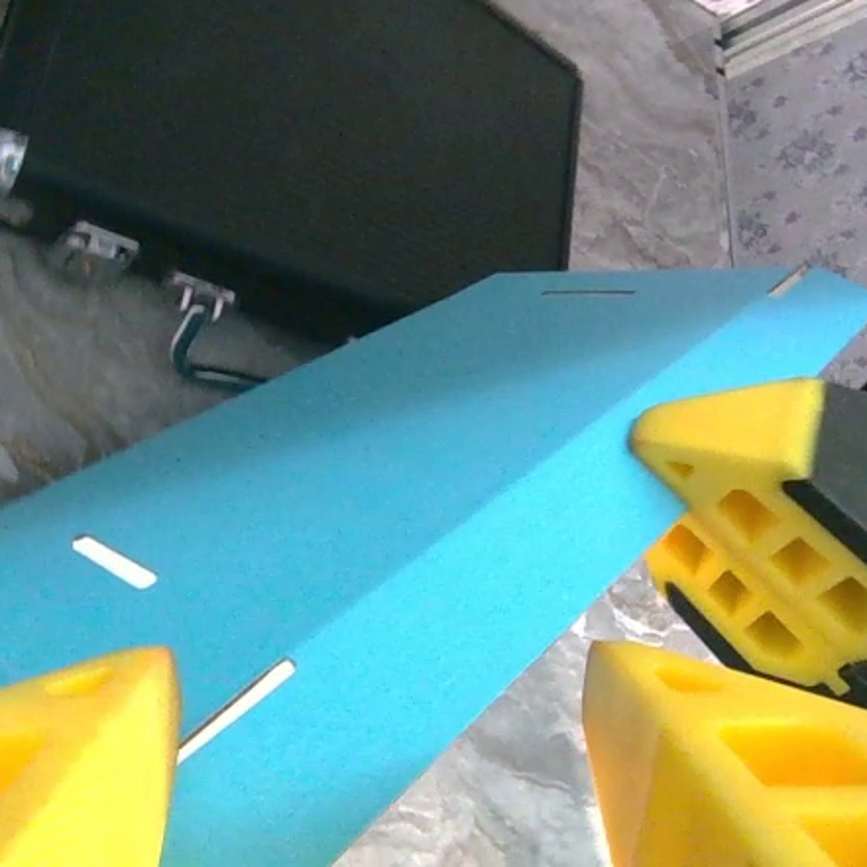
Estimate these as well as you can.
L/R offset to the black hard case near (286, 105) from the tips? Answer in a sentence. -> To line the gripper up with the black hard case near (286, 105), it needs to move 4.0 centimeters left.
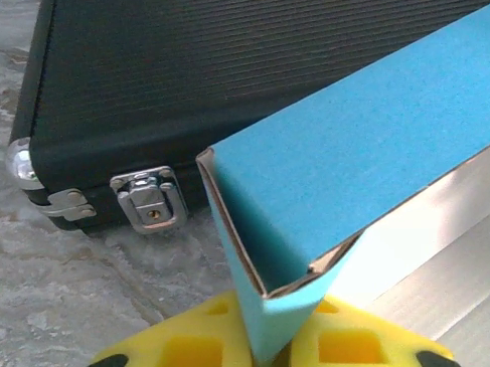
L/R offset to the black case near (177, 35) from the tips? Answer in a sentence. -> To line the gripper up with the black case near (177, 35), it needs to move 4.7 centimeters left.
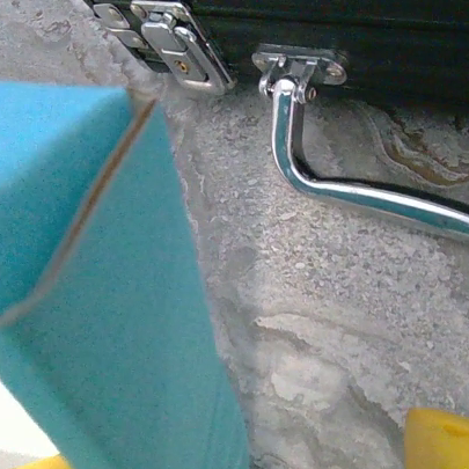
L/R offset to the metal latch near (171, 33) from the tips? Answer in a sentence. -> To line the gripper up with the metal latch near (171, 33), it needs to move 4.6 centimeters left.
